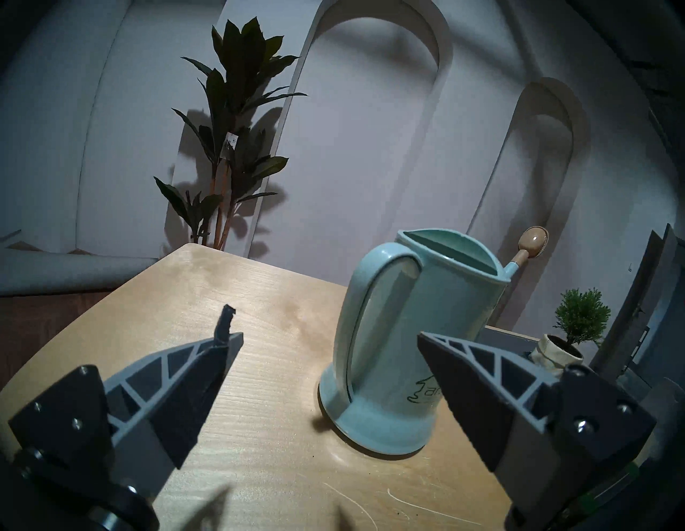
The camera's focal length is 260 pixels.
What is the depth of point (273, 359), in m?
0.33
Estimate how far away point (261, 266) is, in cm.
57.7
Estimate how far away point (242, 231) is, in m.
1.50
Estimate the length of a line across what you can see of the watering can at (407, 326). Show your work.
Physical span: about 22.9 cm
Opposite edges: (343, 434), (463, 234)
Span in the image = sqrt((463 - 343)^2 + (434 - 234)^2) = 233 px
